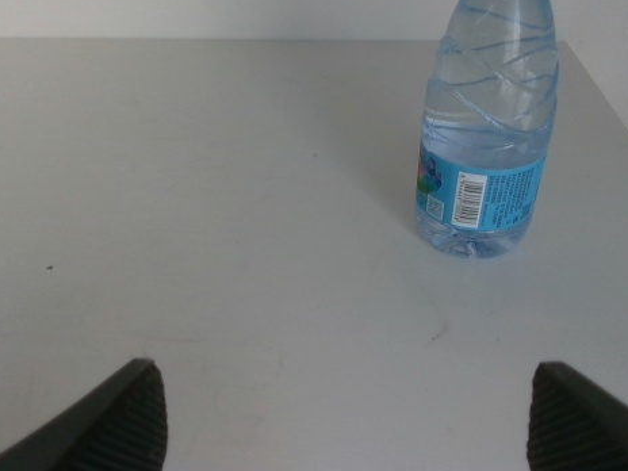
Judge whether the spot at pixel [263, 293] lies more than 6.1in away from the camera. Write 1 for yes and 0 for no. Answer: 1
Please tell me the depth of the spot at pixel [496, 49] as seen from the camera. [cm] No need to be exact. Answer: 28
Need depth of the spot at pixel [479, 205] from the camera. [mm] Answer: 314
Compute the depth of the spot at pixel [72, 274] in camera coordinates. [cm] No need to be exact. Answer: 34
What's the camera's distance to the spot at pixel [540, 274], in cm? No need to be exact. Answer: 34
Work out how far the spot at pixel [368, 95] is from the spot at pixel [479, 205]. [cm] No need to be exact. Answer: 23
